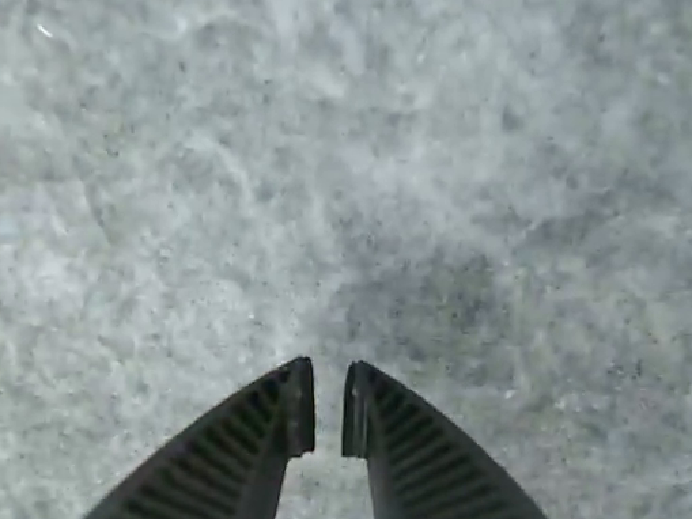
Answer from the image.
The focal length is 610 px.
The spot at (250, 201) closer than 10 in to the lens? yes
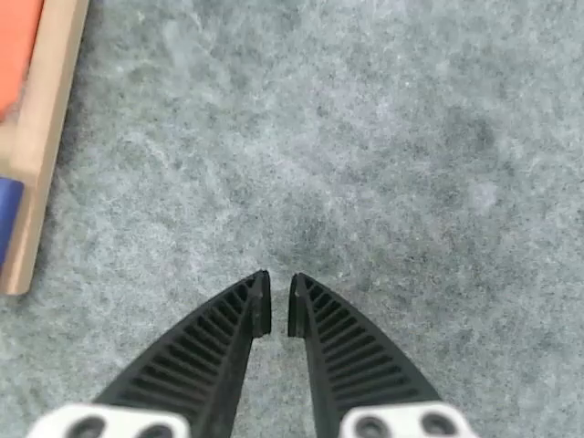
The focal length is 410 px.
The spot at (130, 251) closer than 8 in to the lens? yes
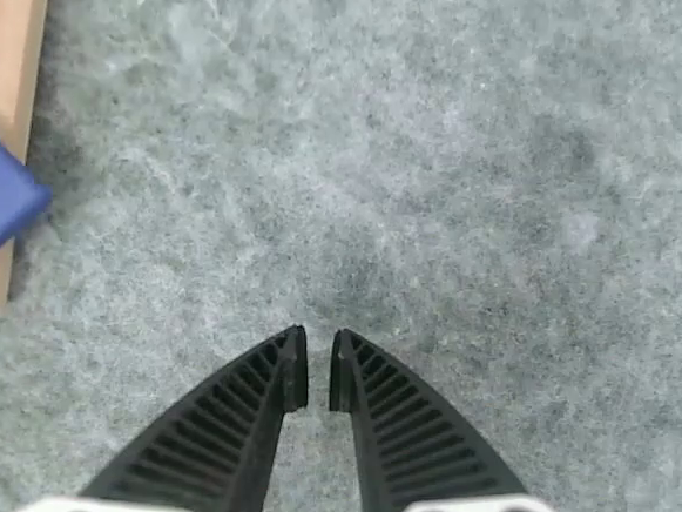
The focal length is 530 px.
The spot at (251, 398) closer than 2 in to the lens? no
